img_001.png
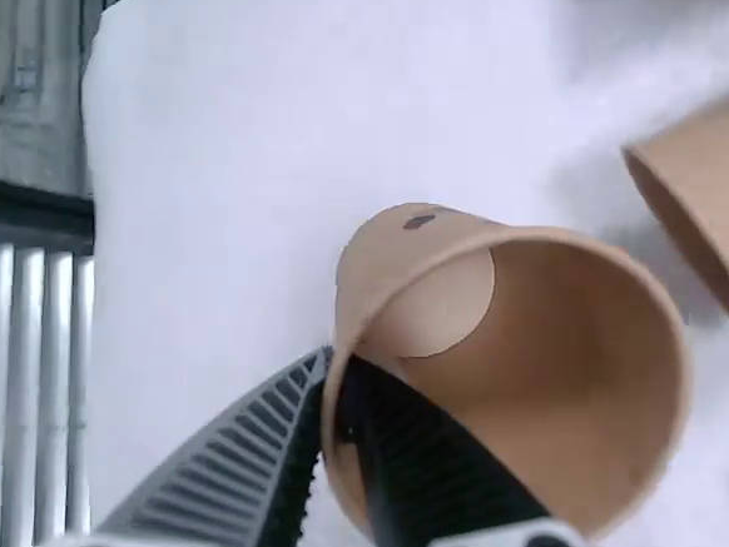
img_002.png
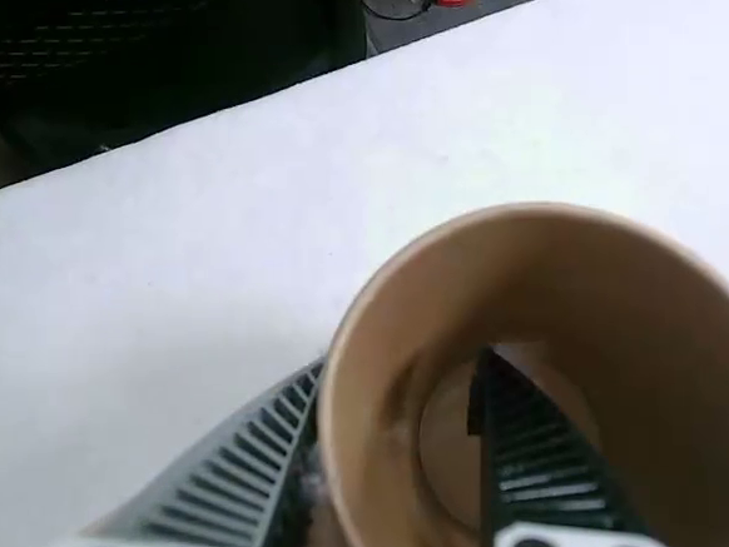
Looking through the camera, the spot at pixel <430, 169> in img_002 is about 30.4cm away.
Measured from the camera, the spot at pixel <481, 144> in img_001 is 26.2cm away.
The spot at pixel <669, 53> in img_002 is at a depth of 31.8cm.
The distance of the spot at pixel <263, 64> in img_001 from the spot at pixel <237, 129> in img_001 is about 4.6cm.
